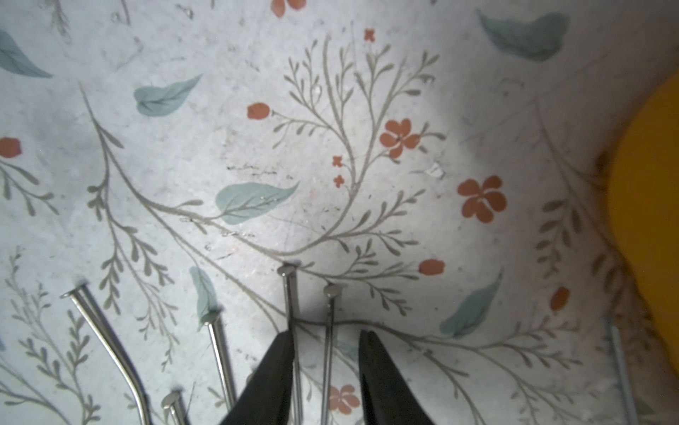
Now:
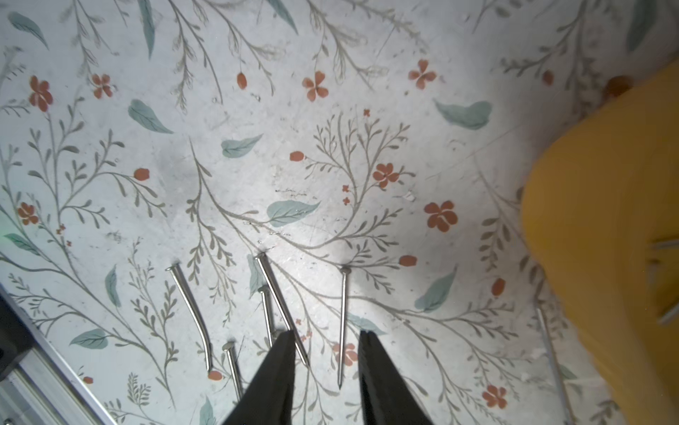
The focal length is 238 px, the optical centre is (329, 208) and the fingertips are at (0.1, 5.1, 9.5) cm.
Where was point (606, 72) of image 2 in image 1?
out of view
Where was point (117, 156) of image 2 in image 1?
out of view
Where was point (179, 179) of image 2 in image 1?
[72, 154]
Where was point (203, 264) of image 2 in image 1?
[124, 283]
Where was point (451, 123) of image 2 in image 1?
[503, 50]
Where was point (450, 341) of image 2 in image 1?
[487, 374]
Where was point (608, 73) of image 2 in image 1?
out of view
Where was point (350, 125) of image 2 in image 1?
[344, 57]
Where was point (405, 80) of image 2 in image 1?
out of view
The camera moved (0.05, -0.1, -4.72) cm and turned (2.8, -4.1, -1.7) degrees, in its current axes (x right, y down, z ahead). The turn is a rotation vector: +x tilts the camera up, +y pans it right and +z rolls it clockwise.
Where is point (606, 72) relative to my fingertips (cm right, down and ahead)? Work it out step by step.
In image 1: out of view, so can't triangulate
Depth by eye ≈ 10.9 cm
Right of the camera ≈ 12.7 cm
Down from the camera ≈ -5.8 cm
Offset = (right, down, depth) − fingertips = (12.7, -5.8, 10.9) − (0.1, 5.1, 9.5) = (12.6, -10.9, 1.4) cm
If I closed now, would that point be between the fingertips? no
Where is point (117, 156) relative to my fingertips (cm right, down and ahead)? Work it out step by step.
In image 1: out of view, so can't triangulate
Depth by eye ≈ 14.9 cm
Right of the camera ≈ -13.3 cm
Down from the camera ≈ -3.0 cm
Offset = (right, down, depth) − fingertips = (-13.3, -3.0, 14.9) − (0.1, 5.1, 9.5) = (-13.4, -8.1, 5.4) cm
If I closed now, would that point be between the fingertips? no
